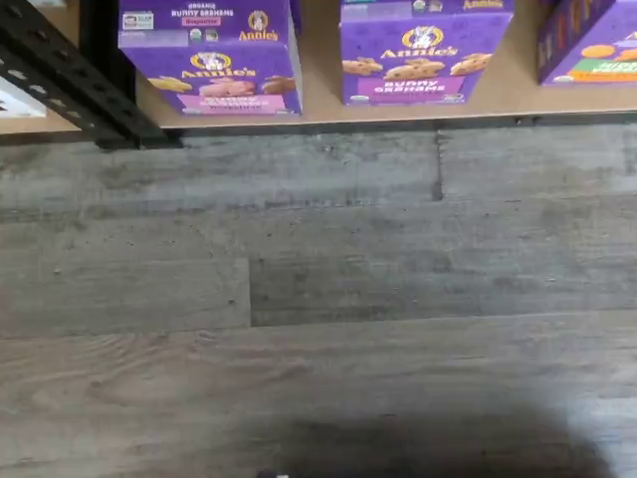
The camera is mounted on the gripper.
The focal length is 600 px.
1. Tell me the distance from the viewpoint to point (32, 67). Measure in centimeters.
About 50.7 cm.
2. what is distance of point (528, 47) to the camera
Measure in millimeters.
About 680 mm.
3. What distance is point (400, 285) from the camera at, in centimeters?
About 72.4 cm.
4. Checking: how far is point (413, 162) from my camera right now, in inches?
About 29.2 in.
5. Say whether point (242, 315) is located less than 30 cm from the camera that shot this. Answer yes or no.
No.
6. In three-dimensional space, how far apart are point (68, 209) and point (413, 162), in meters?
About 0.434 m.
